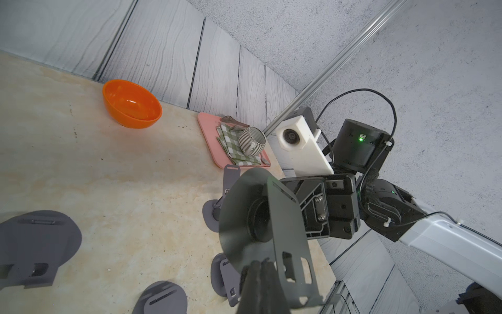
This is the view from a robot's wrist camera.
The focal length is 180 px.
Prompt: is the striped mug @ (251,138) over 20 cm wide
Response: No.

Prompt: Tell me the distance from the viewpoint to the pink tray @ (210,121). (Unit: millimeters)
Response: Looks like 632 mm.

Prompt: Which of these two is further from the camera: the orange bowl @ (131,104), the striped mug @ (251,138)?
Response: My answer is the striped mug.

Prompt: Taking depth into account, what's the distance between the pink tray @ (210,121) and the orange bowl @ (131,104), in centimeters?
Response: The distance is about 25.2 cm.

